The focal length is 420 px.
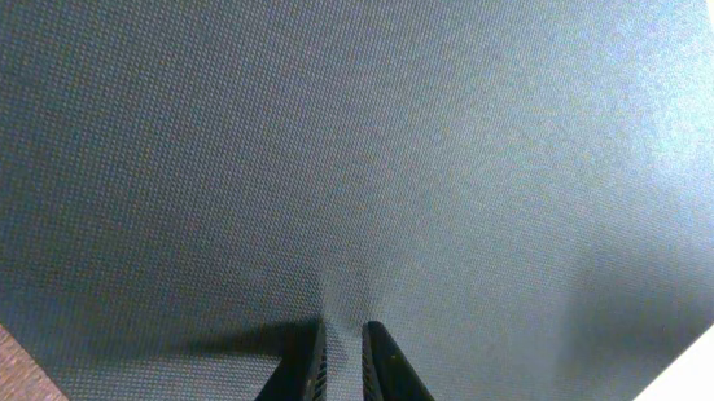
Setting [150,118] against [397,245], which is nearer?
[150,118]

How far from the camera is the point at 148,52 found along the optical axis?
0.243 feet

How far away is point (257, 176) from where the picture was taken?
8.6 cm

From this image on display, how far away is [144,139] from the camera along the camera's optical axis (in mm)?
76

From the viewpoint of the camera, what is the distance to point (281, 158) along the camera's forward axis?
0.287ft

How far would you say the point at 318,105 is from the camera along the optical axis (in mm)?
89

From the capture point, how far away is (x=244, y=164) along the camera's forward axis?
8.5 cm

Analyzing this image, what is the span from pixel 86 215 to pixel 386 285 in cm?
6.6

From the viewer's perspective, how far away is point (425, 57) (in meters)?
0.097

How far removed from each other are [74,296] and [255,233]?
0.114 feet

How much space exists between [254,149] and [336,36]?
0.029 meters

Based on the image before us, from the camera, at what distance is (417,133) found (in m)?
0.100

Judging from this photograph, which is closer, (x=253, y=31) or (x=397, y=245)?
(x=253, y=31)

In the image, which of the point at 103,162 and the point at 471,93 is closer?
the point at 103,162

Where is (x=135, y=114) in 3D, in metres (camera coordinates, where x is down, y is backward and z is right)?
(-0.016, -0.075, -0.040)

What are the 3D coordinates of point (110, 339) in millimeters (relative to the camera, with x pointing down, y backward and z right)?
(27, -79, -47)

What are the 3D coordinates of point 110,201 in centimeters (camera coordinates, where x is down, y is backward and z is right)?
(0.0, -7.6, -4.5)

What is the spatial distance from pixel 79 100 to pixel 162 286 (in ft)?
0.122

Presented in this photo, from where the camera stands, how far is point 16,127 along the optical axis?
0.223 feet
